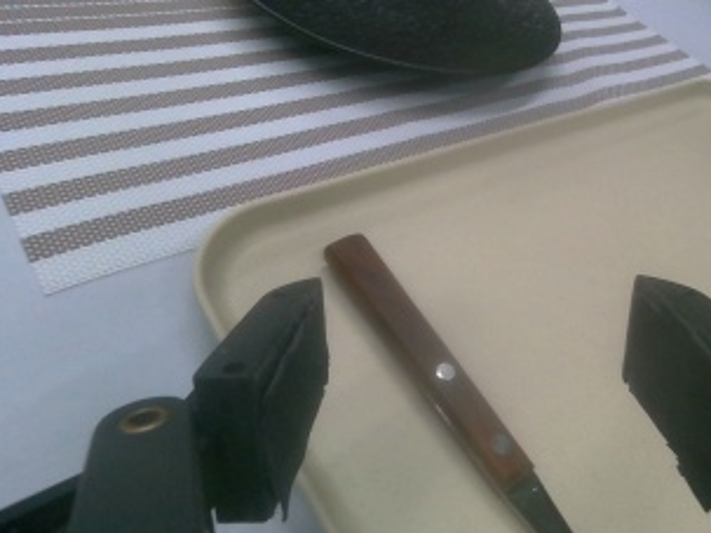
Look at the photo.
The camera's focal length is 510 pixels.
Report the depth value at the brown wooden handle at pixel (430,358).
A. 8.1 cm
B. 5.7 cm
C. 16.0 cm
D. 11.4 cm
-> C
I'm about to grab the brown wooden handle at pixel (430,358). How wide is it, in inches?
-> 0.5 in
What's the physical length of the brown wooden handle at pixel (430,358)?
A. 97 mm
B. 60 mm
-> A
